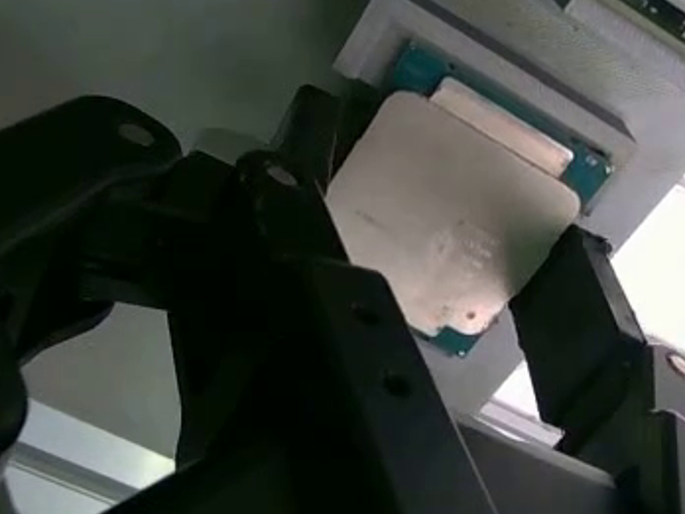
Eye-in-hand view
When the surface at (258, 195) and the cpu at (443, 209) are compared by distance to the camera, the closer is the surface at (258, 195).
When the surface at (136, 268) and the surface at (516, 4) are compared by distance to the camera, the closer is the surface at (136, 268).
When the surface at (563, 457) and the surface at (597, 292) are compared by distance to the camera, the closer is the surface at (563, 457).
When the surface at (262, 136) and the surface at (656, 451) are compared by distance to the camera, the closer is the surface at (656, 451).
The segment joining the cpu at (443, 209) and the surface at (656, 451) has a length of 0.06m.
